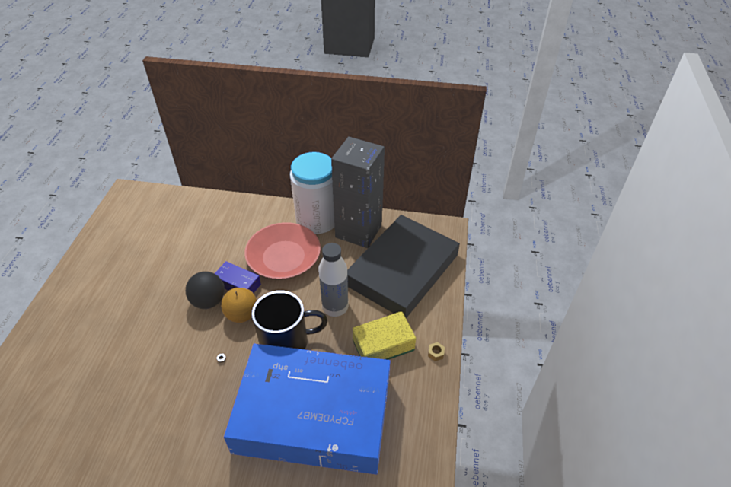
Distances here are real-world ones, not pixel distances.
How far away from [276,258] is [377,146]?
290 millimetres

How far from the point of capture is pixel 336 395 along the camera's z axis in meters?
0.830

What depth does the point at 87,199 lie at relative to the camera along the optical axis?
237.8 cm

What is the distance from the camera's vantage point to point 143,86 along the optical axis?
9.733 feet

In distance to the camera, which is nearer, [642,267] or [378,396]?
[378,396]

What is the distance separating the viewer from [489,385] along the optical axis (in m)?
1.798

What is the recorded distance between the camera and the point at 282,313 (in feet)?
3.168

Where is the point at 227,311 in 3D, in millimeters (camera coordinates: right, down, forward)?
(-233, 115, 953)

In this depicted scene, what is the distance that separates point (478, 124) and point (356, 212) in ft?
1.403

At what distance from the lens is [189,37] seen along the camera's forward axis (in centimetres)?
332.1

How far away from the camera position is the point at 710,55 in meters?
3.193

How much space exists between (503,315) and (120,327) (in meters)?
1.357

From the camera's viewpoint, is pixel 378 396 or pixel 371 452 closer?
pixel 371 452

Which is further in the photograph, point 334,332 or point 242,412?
point 334,332

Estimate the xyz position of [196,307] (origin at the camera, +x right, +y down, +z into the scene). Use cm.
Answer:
(-30.2, 11.5, 100.9)

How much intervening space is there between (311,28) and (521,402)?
2.560 meters

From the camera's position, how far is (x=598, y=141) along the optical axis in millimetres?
2655

